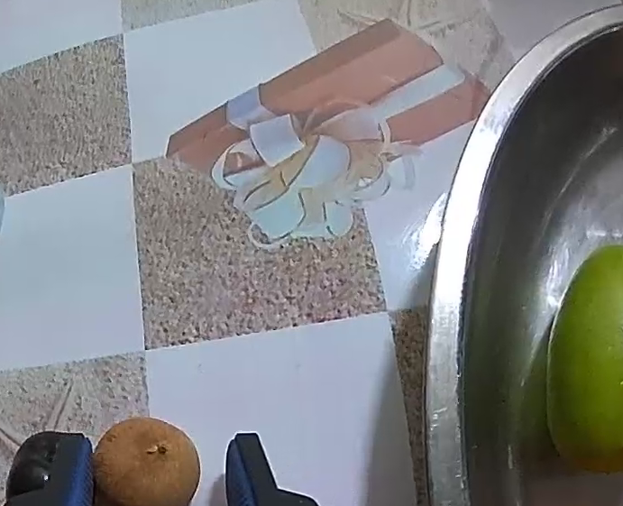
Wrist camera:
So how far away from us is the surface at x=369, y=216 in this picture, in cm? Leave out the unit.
15.8

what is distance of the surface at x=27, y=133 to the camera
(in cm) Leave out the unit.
18.0

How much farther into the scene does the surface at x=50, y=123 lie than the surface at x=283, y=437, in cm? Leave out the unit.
4.5

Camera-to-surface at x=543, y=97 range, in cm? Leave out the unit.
13.6

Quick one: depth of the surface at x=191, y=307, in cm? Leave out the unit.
15.0

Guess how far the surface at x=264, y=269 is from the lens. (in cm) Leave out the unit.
15.3

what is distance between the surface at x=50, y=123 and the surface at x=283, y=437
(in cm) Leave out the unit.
13.6

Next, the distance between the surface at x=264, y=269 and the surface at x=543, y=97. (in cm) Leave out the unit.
9.2

